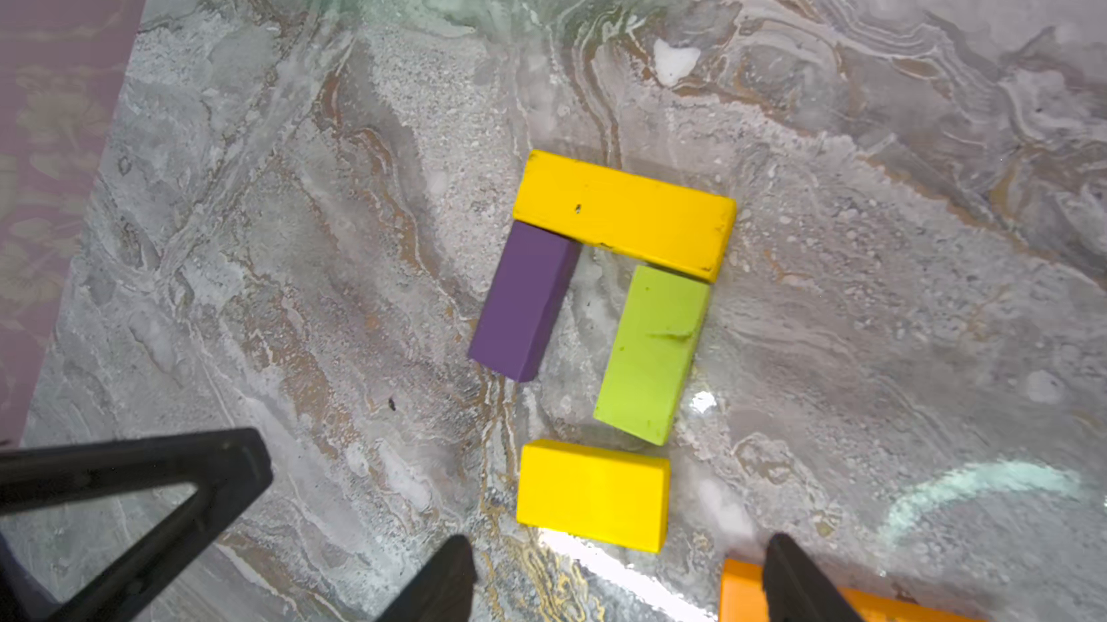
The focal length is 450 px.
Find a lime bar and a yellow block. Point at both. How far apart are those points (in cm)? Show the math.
Lime bar: at (664, 311), depth ≈ 17.3 cm
Yellow block: at (650, 220), depth ≈ 17.7 cm
Difference across the image ≈ 3.4 cm
Depth difference = 17.7 − 17.3 = 0.4 cm
Distance = √(difference across the image² + depth difference²) = √(3.4² + 0.4²) = 3.4 cm
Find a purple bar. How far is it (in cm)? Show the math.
Position in the image: (540, 256)
Opposite edges: (498, 372), (548, 231)
Size in pixels = √((548 − 498)² + (372 − 231)²) = 150 px
True size ≈ 6.0 cm
Depth = focal length × true size / size in pixels = 450 × 6.0 / 150 = 18.0 cm
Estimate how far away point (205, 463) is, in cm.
11.6
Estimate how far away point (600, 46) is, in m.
0.206
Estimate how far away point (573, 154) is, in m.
0.205
